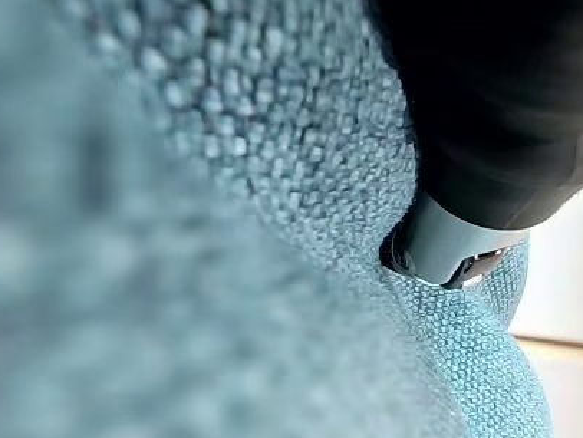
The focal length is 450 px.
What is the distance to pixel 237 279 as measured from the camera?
58 mm

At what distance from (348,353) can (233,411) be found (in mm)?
25

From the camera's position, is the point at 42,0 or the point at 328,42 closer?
the point at 42,0

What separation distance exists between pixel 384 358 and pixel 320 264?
0.020m

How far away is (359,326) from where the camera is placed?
75 mm

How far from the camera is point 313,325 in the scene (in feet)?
0.204

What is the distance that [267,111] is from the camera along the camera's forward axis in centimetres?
7.9

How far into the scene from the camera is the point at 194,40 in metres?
0.060

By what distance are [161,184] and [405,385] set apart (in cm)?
5.6

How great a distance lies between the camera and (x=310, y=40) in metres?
0.080

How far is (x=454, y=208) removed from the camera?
0.263 ft

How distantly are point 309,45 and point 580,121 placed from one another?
0.048m

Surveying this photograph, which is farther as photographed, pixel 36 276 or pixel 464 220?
pixel 464 220

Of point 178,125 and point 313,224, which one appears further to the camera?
point 313,224

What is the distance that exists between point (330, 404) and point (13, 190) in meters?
0.042

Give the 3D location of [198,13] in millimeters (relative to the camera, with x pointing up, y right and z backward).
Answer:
(29, -13, -62)

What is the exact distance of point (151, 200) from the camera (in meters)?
0.050

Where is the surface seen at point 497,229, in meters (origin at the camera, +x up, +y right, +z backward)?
(-0.002, 0.036, -0.077)

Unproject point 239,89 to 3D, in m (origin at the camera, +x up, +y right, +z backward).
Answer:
(0.021, -0.009, -0.073)

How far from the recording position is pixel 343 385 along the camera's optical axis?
0.202 feet
